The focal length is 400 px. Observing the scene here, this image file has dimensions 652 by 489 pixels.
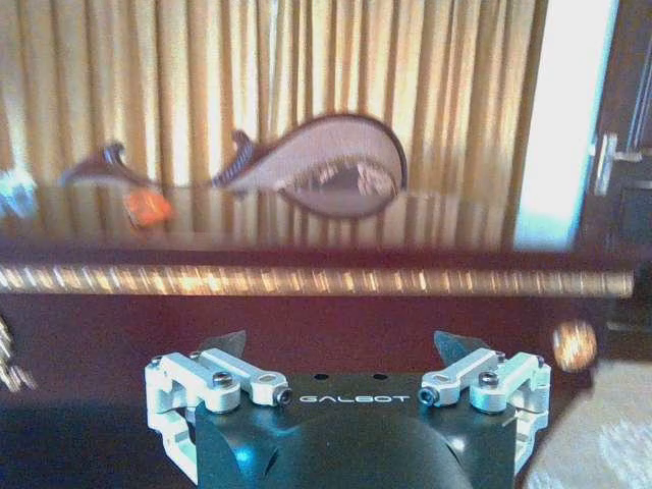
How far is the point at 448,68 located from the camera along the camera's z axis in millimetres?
2408

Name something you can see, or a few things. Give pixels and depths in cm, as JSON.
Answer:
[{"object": "orange scrap", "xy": [149, 209], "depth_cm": 41.2}]

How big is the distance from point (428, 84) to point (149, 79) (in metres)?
1.62

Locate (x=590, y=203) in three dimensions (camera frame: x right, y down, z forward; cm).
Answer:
(114.7, -18.6, 168.6)

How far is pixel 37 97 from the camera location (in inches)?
84.91

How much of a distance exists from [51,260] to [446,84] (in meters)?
2.54

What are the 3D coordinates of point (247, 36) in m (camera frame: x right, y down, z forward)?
(-0.415, -1.169, 2.194)

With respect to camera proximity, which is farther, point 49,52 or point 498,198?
point 498,198

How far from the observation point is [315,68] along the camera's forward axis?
2.31 meters

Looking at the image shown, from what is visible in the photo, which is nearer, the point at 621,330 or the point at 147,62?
the point at 621,330

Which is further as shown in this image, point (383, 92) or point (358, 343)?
point (383, 92)

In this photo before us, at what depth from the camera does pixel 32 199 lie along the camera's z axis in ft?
1.66

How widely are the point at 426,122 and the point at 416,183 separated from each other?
0.38 m

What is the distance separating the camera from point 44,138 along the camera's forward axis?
2.21m

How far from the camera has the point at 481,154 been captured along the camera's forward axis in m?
2.54

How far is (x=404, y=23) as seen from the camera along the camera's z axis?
2.31 m

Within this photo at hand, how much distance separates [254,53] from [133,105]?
2.414ft

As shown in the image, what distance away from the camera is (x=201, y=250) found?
0.33 meters
